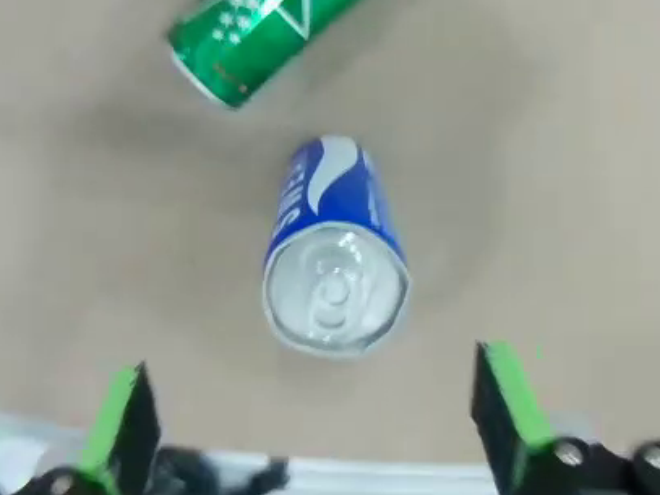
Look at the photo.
In this image, the depth of the blue can at pixel column 334, row 242 is roughly 19.3 centimetres.
In this image, the depth of the spot at column 177, row 414 is roughly 38.3 centimetres.
Between the spot at column 351, row 262 and the spot at column 140, row 80, the one closer to the camera is the spot at column 351, row 262.
